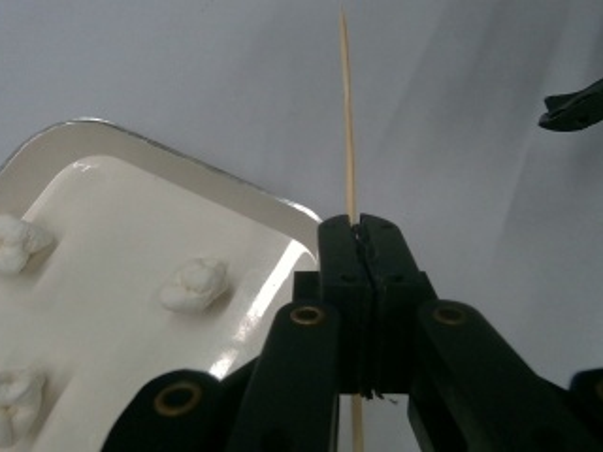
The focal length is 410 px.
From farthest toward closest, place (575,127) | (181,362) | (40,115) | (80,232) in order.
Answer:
1. (40,115)
2. (80,232)
3. (181,362)
4. (575,127)

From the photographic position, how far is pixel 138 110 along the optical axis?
20.4 centimetres

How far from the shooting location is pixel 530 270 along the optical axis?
0.534 ft

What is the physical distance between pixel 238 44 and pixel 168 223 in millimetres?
105

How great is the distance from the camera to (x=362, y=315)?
0.079 meters

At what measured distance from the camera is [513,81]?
0.644ft

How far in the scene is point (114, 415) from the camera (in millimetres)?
151

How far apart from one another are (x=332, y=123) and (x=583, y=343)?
0.453 feet

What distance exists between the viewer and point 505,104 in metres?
0.192

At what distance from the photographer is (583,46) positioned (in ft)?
0.662

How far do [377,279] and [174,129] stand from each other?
15.2cm

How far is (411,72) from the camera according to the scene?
202 mm

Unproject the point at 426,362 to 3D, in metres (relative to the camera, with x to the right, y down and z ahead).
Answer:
(0.021, 0.023, 0.067)

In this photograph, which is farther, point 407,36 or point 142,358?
point 407,36

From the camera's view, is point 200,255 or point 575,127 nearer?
point 575,127

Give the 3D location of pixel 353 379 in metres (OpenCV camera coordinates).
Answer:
(0.010, 0.030, 0.080)

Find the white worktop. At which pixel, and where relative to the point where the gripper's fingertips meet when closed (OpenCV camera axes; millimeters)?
(498, 283), offset (66, 16, 48)

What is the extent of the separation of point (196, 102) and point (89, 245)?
8.4 centimetres
